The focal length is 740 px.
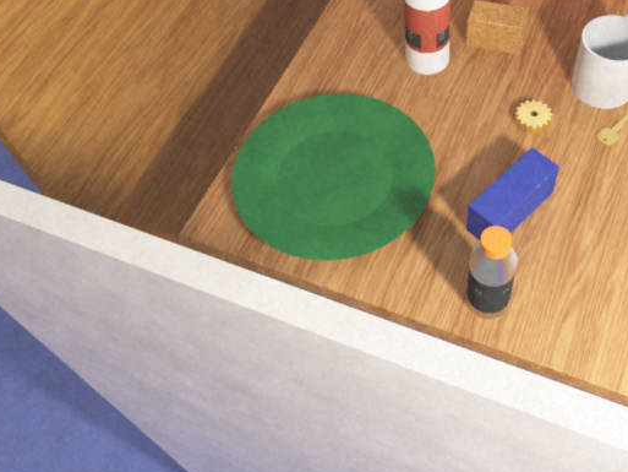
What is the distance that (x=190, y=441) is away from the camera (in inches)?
36.41

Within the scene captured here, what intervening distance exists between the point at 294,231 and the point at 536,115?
347 millimetres

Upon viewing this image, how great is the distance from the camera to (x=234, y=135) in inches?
53.54

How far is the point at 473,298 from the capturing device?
791 millimetres

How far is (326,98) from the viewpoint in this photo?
986 millimetres

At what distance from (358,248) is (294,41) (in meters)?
0.72

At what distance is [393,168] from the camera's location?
0.93 m

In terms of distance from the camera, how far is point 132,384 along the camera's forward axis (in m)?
0.76

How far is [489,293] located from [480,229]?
10.7 cm

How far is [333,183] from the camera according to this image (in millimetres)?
929

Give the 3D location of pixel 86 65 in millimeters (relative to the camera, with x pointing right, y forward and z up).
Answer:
(-281, 952, 212)

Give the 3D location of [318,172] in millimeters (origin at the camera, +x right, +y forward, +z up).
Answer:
(7, 941, 80)

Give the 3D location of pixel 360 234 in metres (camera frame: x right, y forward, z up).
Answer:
(0.055, 0.878, 0.001)

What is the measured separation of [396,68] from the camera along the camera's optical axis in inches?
40.15

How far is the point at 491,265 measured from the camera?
0.72 meters
